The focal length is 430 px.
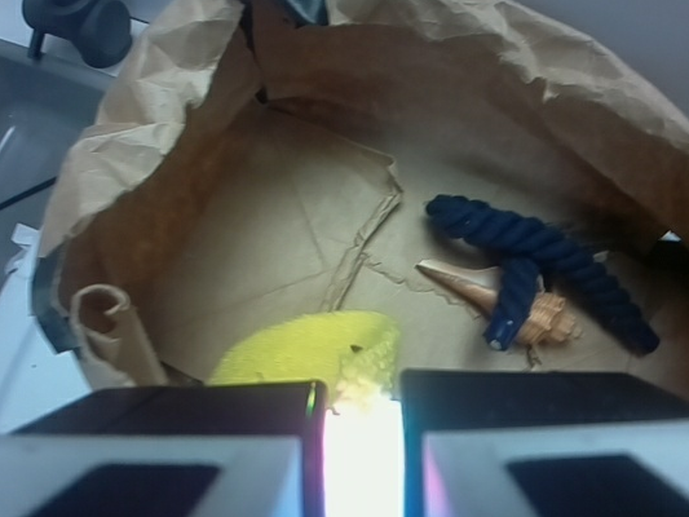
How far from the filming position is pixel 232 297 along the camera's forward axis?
0.245 metres

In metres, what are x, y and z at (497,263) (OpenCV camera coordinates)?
(0.083, 0.002, 0.230)

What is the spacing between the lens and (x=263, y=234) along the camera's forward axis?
0.833 feet

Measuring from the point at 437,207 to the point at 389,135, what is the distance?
0.056 metres

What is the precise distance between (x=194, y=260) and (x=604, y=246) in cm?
22.8

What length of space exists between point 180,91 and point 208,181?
0.096m

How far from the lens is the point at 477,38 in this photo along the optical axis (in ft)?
0.544

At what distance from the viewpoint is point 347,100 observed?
9.62 inches

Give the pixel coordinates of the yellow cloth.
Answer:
(300, 347)

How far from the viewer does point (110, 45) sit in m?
0.342

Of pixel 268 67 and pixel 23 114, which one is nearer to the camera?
pixel 268 67

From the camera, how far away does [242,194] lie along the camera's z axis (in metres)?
0.262

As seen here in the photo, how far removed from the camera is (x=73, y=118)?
1.222ft

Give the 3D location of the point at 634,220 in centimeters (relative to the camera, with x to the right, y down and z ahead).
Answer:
(14.8, -1.9, 21.0)

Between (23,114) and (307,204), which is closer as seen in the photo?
(307,204)

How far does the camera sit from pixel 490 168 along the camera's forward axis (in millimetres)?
235

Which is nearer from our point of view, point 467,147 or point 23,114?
point 467,147

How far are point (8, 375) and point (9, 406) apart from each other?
0.019 meters
